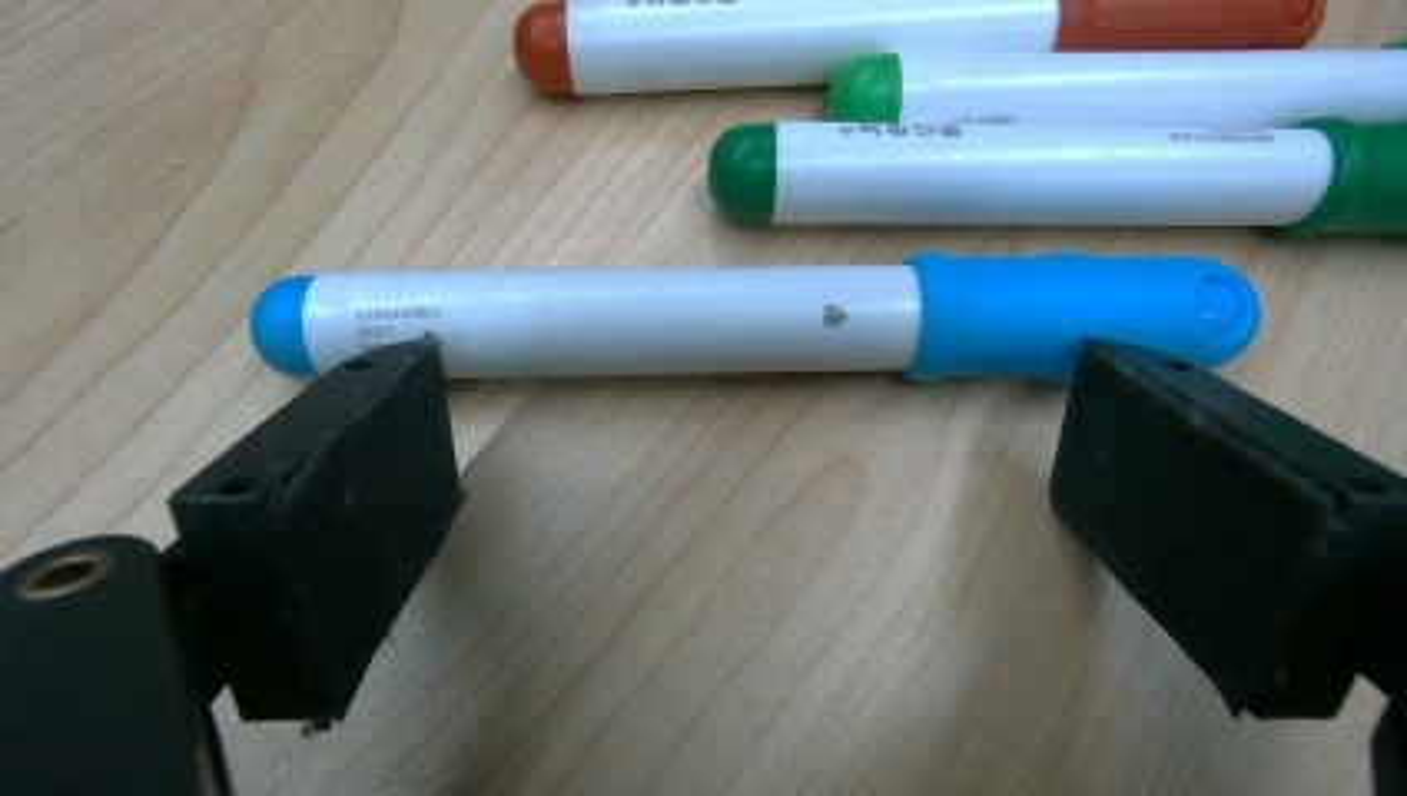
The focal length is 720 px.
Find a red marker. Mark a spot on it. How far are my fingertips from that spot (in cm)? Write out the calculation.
Where the fingertips would meet: at (768, 411), depth ≈ 11.2 cm
Red marker: at (592, 44), depth ≈ 11.6 cm
Forward = object depth - fingertip depth = 11.6 - 11.2 = 0.4 cm
Right of the fingertips ≈ -2.8 cm
Down from the fingertips ≈ -5.9 cm
Straight-line distance = √(forward² + right² + down²) = √(0.4² + (-2.8)² + (-5.9)²) = 6.5 cm
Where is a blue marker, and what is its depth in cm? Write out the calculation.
Position in the image: (940, 316)
Edge pixels: (253, 318), (1256, 318)
Size in pixels = 1256 - 253 = 1003 px
True size ≈ 13.3 cm
Distance from the camera = focal length × true size / size in pixels = 720 × 13.3 / 1003 = 9.5 cm
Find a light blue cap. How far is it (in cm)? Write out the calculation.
Position in the image: (1013, 310)
Edge pixels: (924, 318), (1259, 318)
Size in pixels = 1259 - 924 = 335 px
True size ≈ 4.5 cm
Distance from the camera = focal length × true size / size in pixels = 720 × 4.5 / 335 = 9.7 cm
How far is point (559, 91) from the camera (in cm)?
12.1
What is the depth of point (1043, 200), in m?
0.105
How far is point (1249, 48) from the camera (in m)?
0.119
